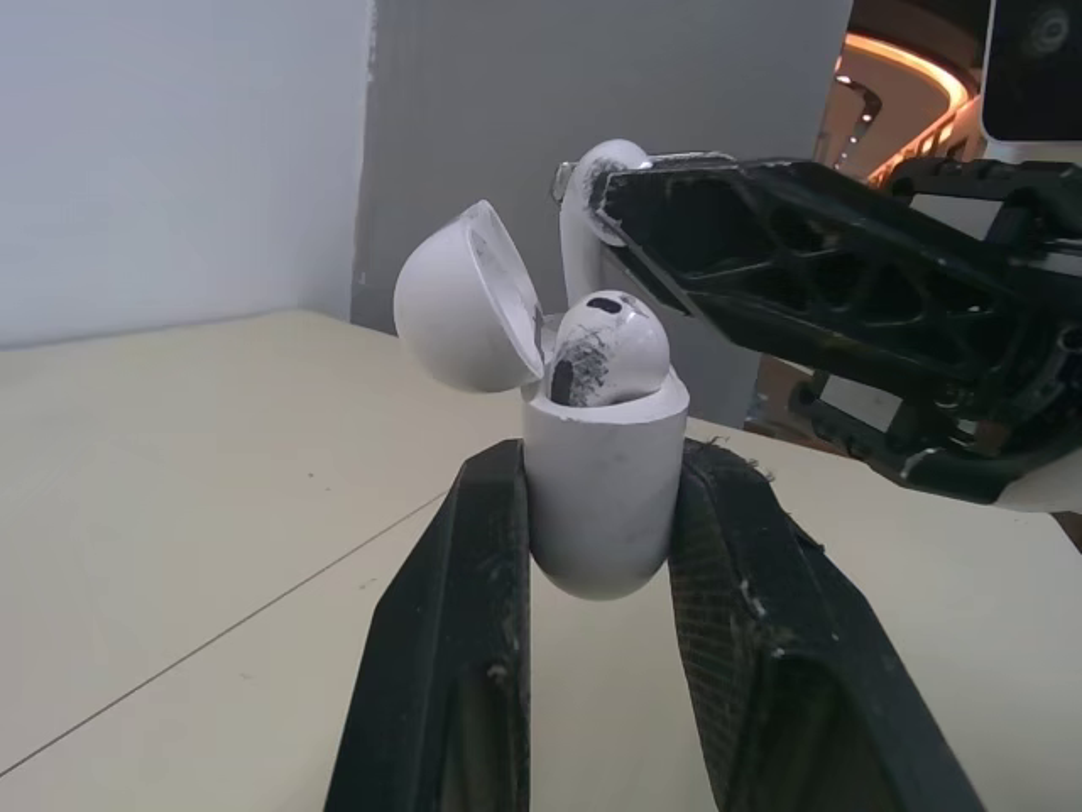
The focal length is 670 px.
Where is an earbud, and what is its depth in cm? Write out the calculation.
Location: (611, 354)
Opposite edges: (553, 349), (668, 349)
Span in pixels = 668 - 553 = 115 px
Real span ~ 1.4 cm
Distance = focal length * real span / span in pixels = 670 * 1.4 / 115 = 8.2 cm
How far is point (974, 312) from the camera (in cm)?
9.1
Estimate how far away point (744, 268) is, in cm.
9.1
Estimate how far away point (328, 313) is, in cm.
82.3
